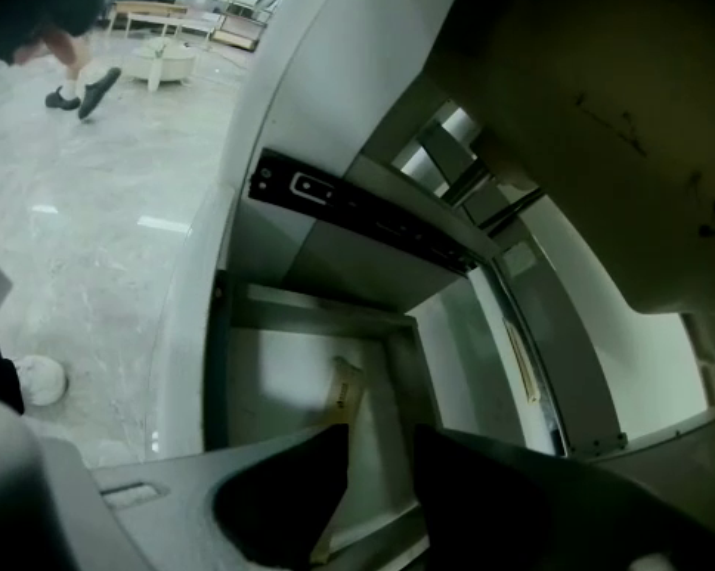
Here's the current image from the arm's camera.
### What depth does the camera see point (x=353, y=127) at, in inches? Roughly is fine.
Approximately 4 in

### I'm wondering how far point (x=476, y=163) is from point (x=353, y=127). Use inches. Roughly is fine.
Approximately 10 in

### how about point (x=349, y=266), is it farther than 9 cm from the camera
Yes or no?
Yes

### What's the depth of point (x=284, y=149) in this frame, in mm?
Approximately 113 mm

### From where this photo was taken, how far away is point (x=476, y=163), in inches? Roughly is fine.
Approximately 11 in

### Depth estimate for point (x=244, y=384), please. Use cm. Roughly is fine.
Approximately 19 cm

